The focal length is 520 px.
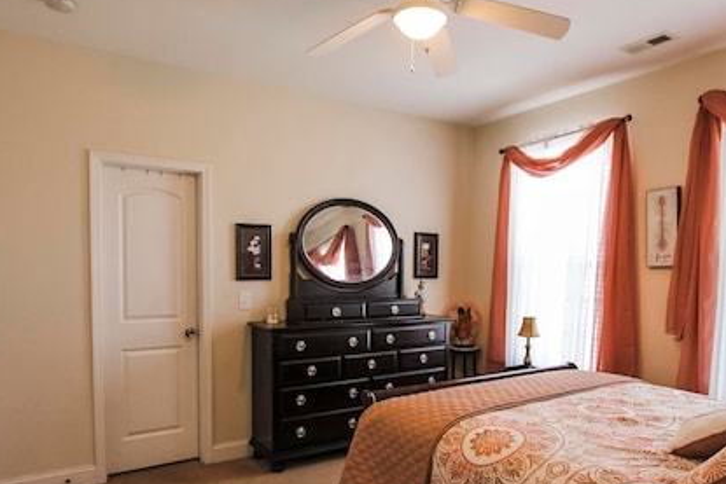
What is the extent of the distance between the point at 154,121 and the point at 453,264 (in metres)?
2.66

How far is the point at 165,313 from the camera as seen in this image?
3.59m

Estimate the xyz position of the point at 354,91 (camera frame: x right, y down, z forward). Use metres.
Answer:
(-0.05, -1.09, 3.97)

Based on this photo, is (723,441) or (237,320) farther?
(237,320)

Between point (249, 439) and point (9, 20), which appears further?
point (249, 439)

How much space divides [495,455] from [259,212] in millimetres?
2603

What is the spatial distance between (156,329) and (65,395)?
0.64m

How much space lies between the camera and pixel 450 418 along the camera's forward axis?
2.02m

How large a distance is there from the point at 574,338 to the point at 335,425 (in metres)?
1.83

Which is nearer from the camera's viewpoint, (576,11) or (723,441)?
(723,441)

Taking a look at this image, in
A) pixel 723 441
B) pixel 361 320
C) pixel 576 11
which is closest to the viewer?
pixel 723 441

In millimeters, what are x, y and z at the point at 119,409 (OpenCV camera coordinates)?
(-1569, 1103, 3425)

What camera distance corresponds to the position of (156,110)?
11.6 feet

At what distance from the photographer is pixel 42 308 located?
10.4ft

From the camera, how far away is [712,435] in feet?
5.07

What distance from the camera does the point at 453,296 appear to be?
474 cm

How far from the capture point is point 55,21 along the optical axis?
3010 mm

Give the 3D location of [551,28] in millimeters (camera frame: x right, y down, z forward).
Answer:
(795, -881, 2214)

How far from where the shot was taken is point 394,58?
3.32 metres

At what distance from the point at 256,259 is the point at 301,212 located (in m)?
0.50

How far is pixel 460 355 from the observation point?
451 centimetres

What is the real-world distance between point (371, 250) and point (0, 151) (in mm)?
2416

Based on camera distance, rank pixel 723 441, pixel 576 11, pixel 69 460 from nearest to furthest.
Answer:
pixel 723 441 → pixel 576 11 → pixel 69 460
